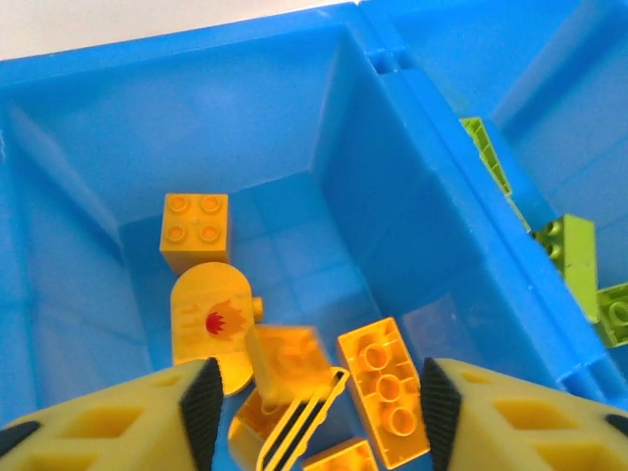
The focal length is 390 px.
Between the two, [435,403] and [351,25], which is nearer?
[435,403]

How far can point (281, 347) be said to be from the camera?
0.535 feet

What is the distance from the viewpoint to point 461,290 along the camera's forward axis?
0.478 feet

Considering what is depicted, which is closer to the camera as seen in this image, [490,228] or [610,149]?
[490,228]

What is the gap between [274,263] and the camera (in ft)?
0.75

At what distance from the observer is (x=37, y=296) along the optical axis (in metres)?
0.11

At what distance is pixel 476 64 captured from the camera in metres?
0.23

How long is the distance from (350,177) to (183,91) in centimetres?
9.2

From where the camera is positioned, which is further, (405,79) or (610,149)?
(610,149)

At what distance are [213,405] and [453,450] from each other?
0.174 ft

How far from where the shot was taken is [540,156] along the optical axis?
0.885 ft

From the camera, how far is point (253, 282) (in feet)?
0.73

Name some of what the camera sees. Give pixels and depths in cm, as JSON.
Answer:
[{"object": "bright blue glossy plastic bin", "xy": [412, 196], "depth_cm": 15.8}]

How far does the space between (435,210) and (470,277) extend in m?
0.03

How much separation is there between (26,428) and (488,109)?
1.005 ft

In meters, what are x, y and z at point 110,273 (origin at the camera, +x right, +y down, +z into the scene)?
(-0.098, 0.018, 0.183)

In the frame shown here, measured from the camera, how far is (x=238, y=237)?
231 mm

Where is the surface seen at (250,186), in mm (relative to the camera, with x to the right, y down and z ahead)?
(-40, -30, 242)
